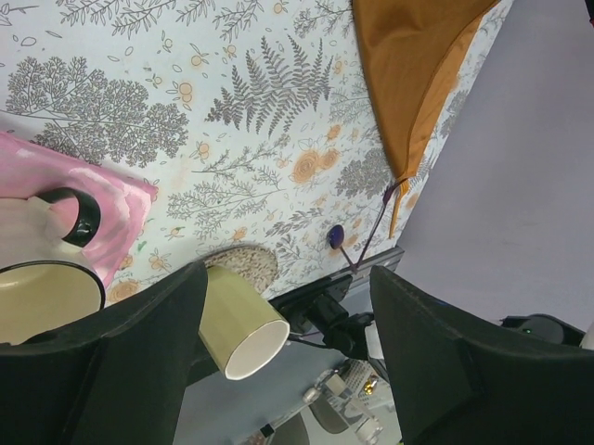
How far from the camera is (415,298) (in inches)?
4.00

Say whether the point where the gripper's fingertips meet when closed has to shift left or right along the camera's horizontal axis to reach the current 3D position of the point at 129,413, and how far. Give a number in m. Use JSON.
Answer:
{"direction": "left", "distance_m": 0.034}

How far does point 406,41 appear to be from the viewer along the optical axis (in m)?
0.45

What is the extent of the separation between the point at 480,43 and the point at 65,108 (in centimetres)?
60.0

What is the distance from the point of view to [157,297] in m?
0.10

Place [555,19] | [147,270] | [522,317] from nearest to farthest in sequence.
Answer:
[147,270] → [522,317] → [555,19]

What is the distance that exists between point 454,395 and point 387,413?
1.34 metres

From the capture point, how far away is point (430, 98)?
1.807ft

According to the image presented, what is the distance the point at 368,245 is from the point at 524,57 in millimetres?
418

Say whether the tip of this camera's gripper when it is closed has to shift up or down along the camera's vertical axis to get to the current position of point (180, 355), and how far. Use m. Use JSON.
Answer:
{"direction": "down", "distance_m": 0.023}

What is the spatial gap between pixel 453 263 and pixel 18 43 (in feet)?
2.57

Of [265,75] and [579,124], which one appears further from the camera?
[579,124]

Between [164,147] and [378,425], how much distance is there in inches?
34.75

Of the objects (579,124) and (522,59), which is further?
(522,59)

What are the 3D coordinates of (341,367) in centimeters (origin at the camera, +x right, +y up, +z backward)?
(15.1, -41.7, -106.8)

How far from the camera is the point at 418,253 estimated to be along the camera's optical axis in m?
0.83

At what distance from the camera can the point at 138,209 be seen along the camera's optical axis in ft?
1.03

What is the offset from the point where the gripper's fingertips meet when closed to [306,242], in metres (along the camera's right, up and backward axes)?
(0.027, -0.007, -0.412)

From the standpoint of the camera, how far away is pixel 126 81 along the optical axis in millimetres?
266

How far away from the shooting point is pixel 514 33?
612 mm

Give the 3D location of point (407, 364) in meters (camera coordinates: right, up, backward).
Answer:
(0.033, -0.038, -0.100)

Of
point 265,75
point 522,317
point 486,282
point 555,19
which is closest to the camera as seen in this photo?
point 265,75

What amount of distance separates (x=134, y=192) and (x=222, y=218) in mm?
125

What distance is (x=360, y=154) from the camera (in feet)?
1.72

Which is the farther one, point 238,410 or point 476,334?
point 238,410

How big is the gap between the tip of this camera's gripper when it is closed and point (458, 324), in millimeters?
78

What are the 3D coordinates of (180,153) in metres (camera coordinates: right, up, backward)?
(-0.099, 0.066, -0.330)
